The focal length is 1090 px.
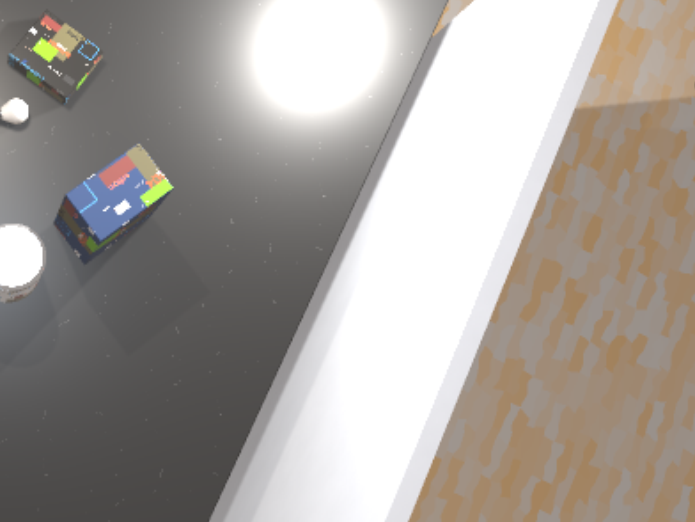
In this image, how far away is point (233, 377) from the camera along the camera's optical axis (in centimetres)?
131.9

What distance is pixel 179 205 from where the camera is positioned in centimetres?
133.1

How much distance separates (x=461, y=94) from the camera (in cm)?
147.8

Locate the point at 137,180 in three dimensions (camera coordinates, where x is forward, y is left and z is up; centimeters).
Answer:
(115.7, 22.5, 8.6)

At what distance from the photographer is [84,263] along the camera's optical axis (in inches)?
50.20

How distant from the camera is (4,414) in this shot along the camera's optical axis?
4.006 feet

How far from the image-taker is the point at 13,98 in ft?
4.204

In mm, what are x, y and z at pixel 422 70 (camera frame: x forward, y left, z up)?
(1769, -120, 306)

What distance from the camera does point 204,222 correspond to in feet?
4.389

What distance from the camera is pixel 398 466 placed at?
1.037 metres

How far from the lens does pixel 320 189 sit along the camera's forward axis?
1.397 meters

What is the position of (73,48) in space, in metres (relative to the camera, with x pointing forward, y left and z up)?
(1.289, 0.331, 0.257)
